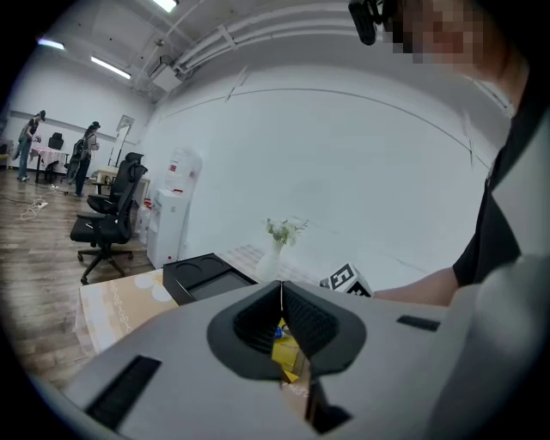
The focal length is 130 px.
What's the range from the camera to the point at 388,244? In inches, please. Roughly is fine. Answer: 26
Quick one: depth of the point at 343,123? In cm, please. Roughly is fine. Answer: 75
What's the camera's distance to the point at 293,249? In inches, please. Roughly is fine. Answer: 34
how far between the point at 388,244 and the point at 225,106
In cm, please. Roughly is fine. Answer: 201
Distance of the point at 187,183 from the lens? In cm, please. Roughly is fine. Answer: 121
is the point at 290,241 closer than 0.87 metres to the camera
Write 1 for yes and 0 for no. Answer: 1
